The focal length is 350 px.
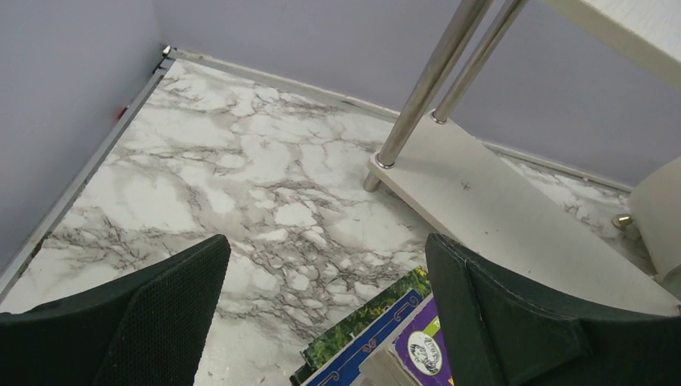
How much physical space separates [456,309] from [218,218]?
403mm

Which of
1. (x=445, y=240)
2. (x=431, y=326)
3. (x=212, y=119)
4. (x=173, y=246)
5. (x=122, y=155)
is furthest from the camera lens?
(x=212, y=119)

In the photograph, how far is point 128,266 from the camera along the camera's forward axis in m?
0.398

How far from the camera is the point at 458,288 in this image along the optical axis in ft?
0.358

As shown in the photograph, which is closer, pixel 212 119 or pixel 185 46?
pixel 212 119

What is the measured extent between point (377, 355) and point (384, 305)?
130mm

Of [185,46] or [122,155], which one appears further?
[185,46]

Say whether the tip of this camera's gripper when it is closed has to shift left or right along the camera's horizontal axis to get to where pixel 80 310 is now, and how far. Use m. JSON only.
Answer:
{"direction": "left", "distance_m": 0.046}

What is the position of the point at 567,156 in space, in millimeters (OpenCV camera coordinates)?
(467, -85, 720)

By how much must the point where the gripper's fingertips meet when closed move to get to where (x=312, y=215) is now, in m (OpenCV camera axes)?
(-0.037, 0.007, 0.352)

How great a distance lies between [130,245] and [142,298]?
15.25 inches

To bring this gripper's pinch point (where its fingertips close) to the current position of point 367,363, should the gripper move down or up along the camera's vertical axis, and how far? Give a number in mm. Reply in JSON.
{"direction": "down", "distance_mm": 74}

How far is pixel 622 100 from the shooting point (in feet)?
1.988

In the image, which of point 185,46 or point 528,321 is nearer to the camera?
point 528,321

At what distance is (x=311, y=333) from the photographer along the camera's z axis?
0.413 m

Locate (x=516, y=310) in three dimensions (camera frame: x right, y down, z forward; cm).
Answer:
(3.7, 2.4, 7.4)

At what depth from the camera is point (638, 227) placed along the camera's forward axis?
0.636 m

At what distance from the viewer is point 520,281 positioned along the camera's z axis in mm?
92

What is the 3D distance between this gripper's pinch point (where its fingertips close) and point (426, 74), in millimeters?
297

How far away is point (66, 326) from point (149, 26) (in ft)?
2.167

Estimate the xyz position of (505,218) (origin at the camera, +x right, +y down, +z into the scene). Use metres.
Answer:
(0.238, 0.031, 0.510)

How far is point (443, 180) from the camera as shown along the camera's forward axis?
1.699ft

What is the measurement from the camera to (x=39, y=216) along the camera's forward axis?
42.0 centimetres

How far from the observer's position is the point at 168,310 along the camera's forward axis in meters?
0.095

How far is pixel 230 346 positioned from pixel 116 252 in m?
0.174

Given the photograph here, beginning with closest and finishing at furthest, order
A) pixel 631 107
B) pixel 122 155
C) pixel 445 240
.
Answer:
pixel 445 240
pixel 122 155
pixel 631 107

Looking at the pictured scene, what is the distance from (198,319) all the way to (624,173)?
90.4 cm
